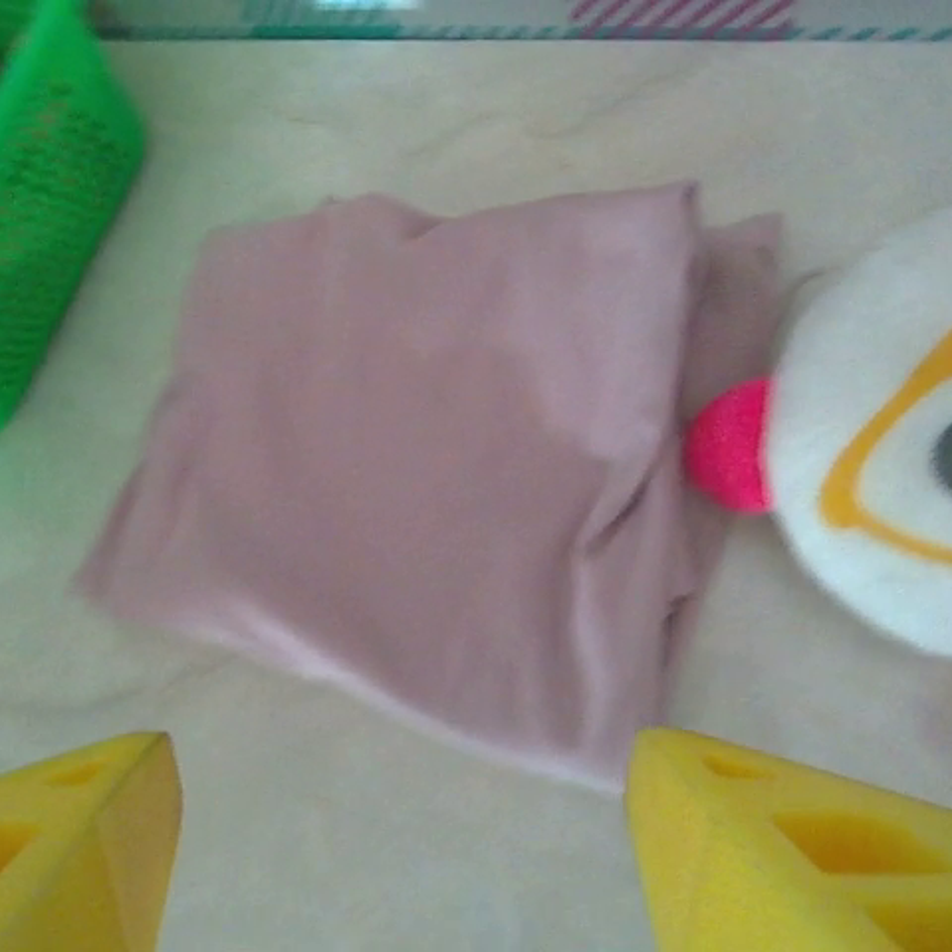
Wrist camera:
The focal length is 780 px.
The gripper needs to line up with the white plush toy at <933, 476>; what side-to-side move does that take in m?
right 0.123

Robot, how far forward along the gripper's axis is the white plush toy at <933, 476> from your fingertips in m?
0.091

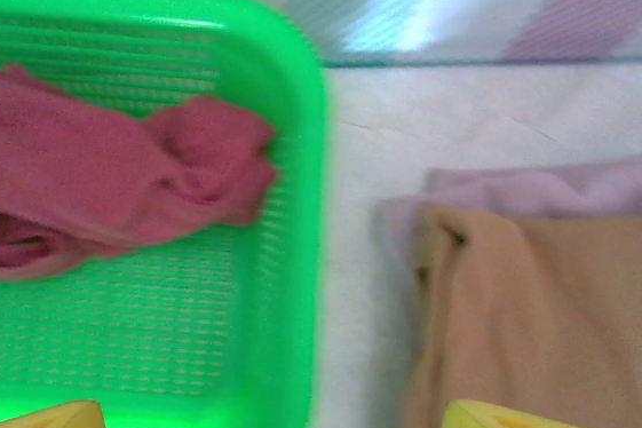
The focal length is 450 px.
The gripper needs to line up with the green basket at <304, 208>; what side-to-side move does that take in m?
right 0.017

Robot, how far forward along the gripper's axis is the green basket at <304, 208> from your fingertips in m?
0.134

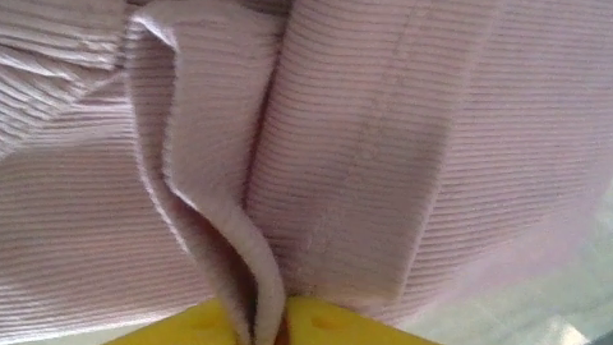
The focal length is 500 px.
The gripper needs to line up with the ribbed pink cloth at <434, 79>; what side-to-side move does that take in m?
right 0.030

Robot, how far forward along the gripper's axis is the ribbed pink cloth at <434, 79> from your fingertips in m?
0.016

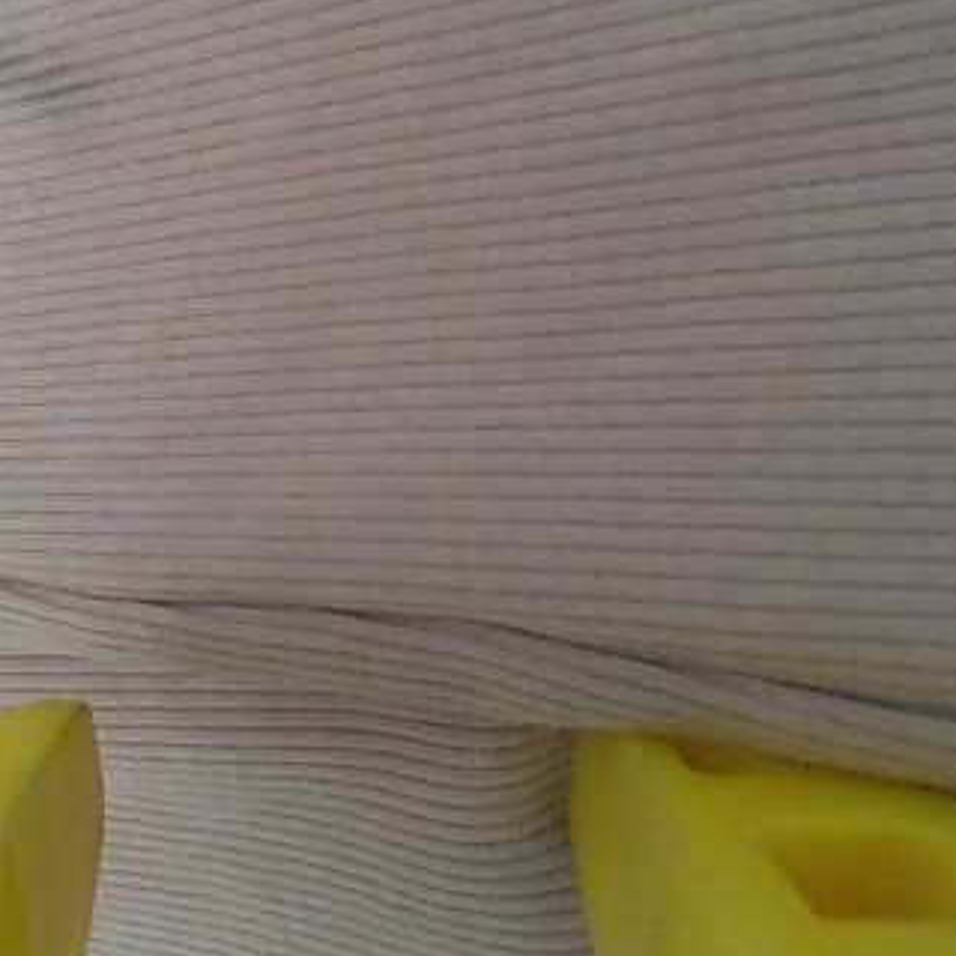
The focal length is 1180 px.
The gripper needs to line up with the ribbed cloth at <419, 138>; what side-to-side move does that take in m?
right 0.006

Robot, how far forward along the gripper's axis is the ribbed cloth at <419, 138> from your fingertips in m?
0.014

